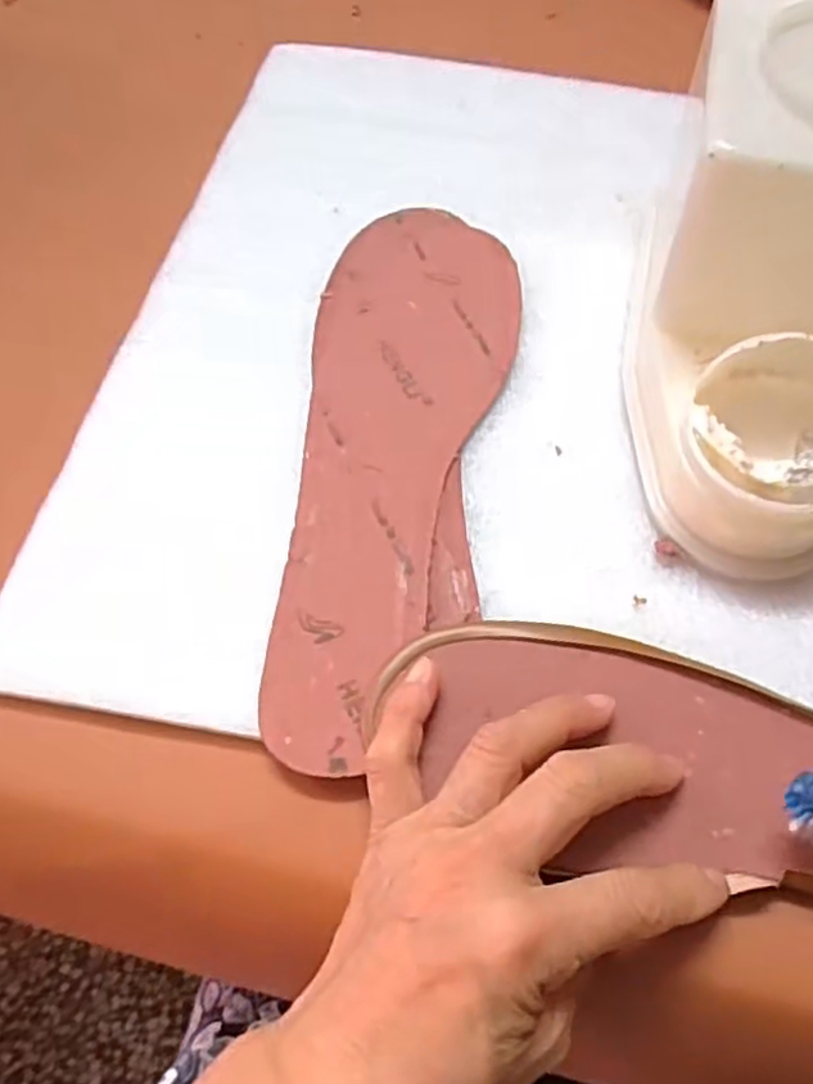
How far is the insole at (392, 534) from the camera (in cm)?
33.3
